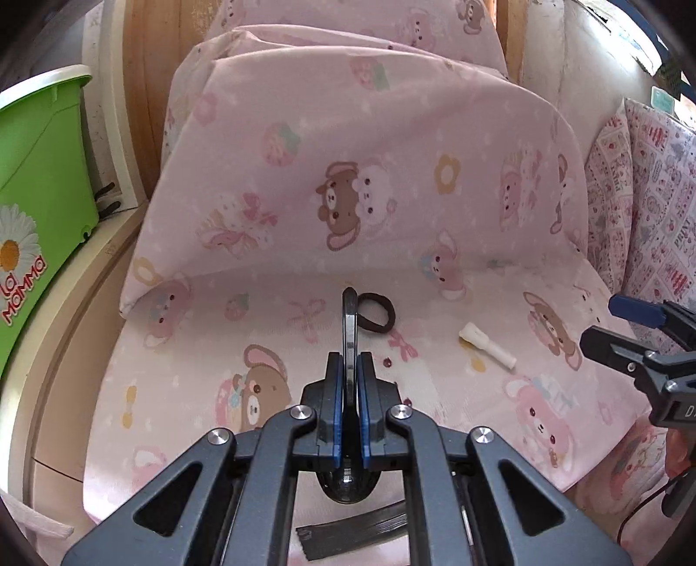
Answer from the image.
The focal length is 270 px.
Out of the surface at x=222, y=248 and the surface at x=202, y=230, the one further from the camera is the surface at x=222, y=248.
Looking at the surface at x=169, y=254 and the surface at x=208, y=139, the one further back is the surface at x=169, y=254.
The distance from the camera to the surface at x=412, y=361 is 0.183 m.
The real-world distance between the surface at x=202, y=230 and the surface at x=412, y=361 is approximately 0.178 m.
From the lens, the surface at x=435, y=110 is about 0.156 m away.
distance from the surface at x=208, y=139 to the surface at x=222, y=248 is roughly 0.105 m
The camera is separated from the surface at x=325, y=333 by 0.200 m.
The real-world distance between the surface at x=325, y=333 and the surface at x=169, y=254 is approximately 0.137 m.
